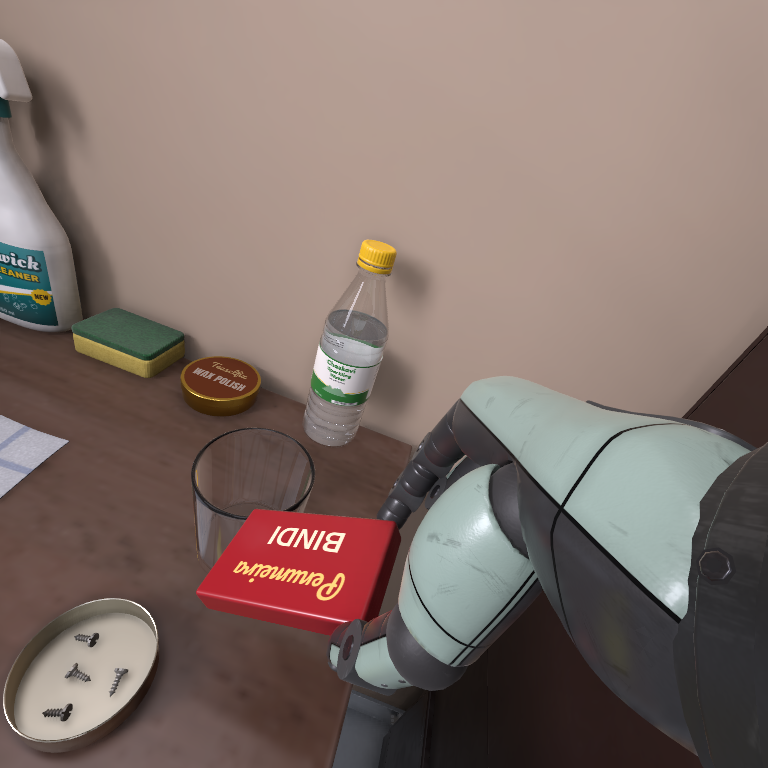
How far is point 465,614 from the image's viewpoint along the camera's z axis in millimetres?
85

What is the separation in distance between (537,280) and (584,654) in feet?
1.116

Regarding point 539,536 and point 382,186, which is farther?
point 382,186

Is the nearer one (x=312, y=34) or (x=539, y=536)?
(x=539, y=536)

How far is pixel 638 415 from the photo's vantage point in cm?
7.7

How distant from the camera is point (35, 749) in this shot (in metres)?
0.198

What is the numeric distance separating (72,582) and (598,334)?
46.1 cm

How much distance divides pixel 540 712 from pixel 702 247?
1.525 feet

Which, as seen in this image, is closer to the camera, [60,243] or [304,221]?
[304,221]

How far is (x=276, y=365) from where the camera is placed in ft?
1.538

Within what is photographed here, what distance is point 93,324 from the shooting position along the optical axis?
1.413 ft

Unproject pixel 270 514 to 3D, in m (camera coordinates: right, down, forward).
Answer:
(-0.061, 0.070, 0.207)

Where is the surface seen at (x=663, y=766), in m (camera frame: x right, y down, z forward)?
(0.186, 0.255, 0.258)

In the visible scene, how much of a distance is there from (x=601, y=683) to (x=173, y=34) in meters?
0.657

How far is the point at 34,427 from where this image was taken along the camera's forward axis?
13.55 inches

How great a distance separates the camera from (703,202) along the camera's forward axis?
0.299m

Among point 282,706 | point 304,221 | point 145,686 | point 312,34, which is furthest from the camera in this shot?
point 304,221

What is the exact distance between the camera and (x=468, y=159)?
0.319m

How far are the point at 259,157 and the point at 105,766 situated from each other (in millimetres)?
434

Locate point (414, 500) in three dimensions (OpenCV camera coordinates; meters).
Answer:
(0.014, 0.055, 0.182)

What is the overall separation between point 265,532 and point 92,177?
42.7 cm

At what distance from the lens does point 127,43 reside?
1.090 ft

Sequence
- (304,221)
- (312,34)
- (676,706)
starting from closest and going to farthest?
1. (676,706)
2. (312,34)
3. (304,221)
